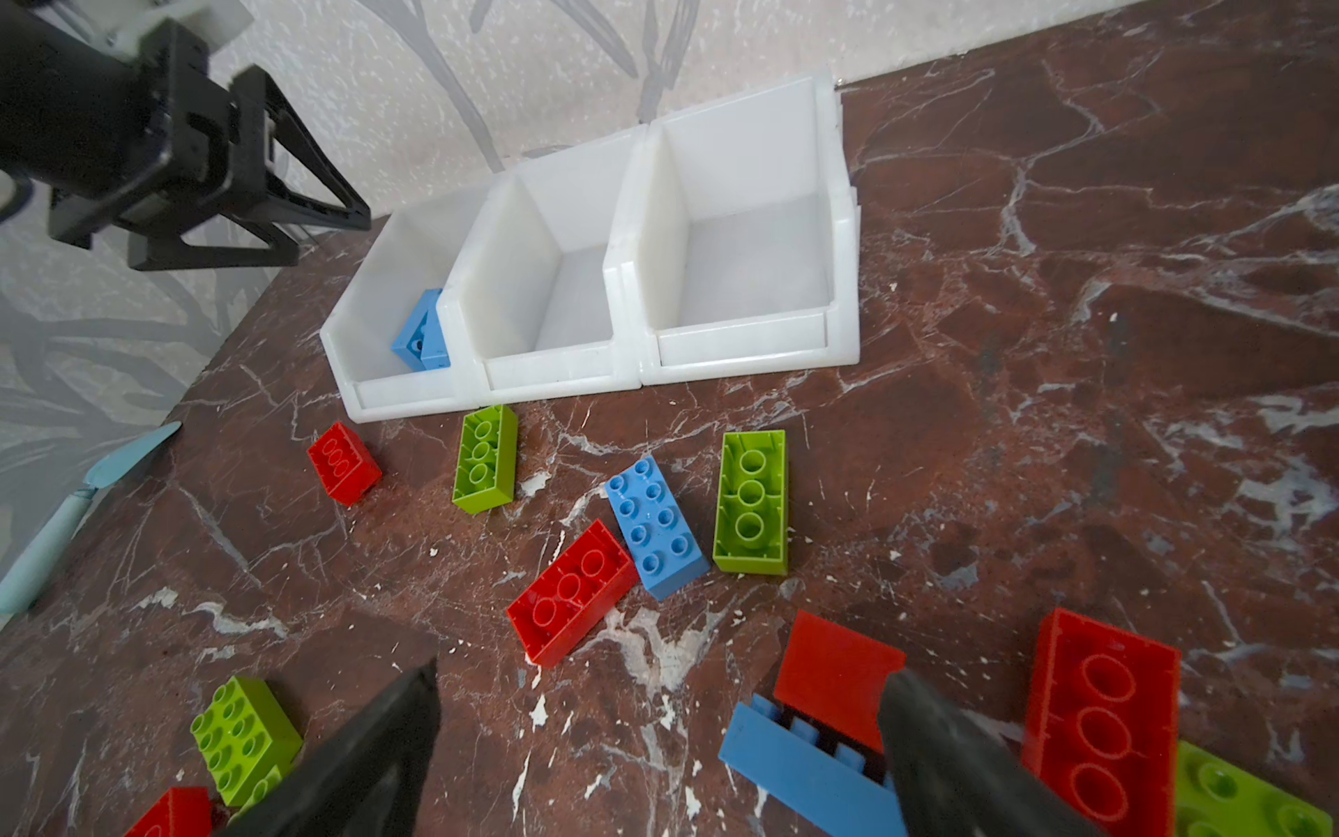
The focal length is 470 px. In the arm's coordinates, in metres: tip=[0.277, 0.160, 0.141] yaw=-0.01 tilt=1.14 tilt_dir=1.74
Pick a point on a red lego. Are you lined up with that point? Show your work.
Red lego: at (588, 579)
Where the gripper would land if lowered straight down: (747, 737)
Gap right in the picture ≈ -0.076 m
Gap up in the picture ≈ 0.067 m
Picture right, in the arm's axes = (cos(yaw), sin(yaw)) = (cos(-0.01), sin(-0.01)) = (1.000, -0.010)
Picture up, in the arm's axes = (-sin(yaw), cos(yaw)) = (0.010, 1.000)
Move = gap right · picture right + gap up · picture up = -0.076 · (1.000, -0.010) + 0.067 · (0.010, 1.000) = (-0.075, 0.068) m
Target = tip + move = (0.277, 0.160) + (-0.075, 0.068) = (0.202, 0.228) m
Distance to move = √((-0.075)² + 0.068²) = 0.101 m
Lined up (within 0.02 m)? 0.101 ≥ 0.02, so no
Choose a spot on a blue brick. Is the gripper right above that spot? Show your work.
Blue brick: at (406, 347)
Where the gripper would land if lowered straight down: (747, 737)
Gap right in the picture ≈ -0.240 m
Gap up in the picture ≈ 0.259 m
Picture right, in the arm's axes = (cos(yaw), sin(yaw)) = (cos(-0.01), sin(-0.01)) = (1.000, -0.010)
Picture up, in the arm's axes = (-sin(yaw), cos(yaw)) = (0.010, 1.000)
Move = gap right · picture right + gap up · picture up = -0.240 · (1.000, -0.010) + 0.259 · (0.010, 1.000) = (-0.237, 0.261) m
Target = tip + move = (0.277, 0.160) + (-0.237, 0.261) = (0.040, 0.421) m
Distance to move = √((-0.237)² + 0.261²) = 0.353 m
Lined up (within 0.02 m)? 0.353 ≥ 0.02, so no
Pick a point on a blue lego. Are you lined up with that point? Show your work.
Blue lego: at (671, 562)
Where the gripper would land if lowered straight down: (747, 737)
Gap right in the picture ≈ -0.030 m
Gap up in the picture ≈ 0.069 m
Picture right, in the arm's axes = (cos(yaw), sin(yaw)) = (cos(-0.01), sin(-0.01)) = (1.000, -0.010)
Picture up, in the arm's axes = (-sin(yaw), cos(yaw)) = (0.010, 1.000)
Move = gap right · picture right + gap up · picture up = -0.030 · (1.000, -0.010) + 0.069 · (0.010, 1.000) = (-0.029, 0.069) m
Target = tip + move = (0.277, 0.160) + (-0.029, 0.069) = (0.248, 0.229) m
Distance to move = √((-0.029)² + 0.069²) = 0.075 m
Lined up (within 0.02 m)? 0.075 ≥ 0.02, so no
